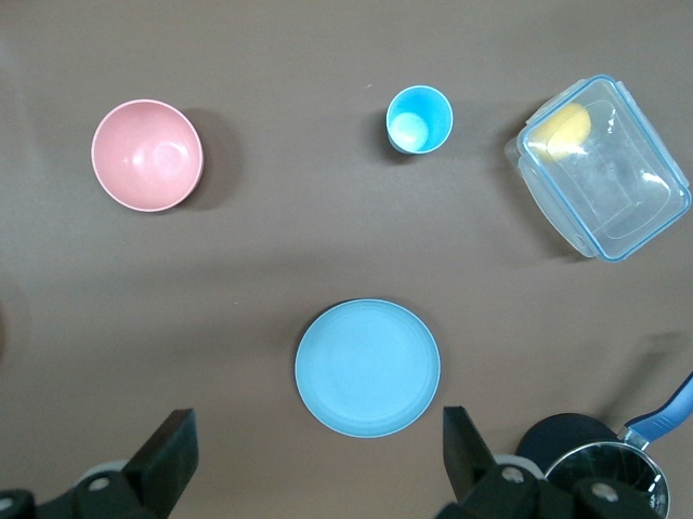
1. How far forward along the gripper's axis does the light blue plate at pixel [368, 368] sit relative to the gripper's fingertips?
The axial distance from the jaws to the light blue plate is 419 millimetres.
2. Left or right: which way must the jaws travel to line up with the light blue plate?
The light blue plate lies to the gripper's right.
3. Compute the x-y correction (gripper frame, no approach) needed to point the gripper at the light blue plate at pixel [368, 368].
To line the gripper up with the light blue plate at pixel [368, 368] in its own frame, it should move 42 millimetres right and 142 millimetres down.
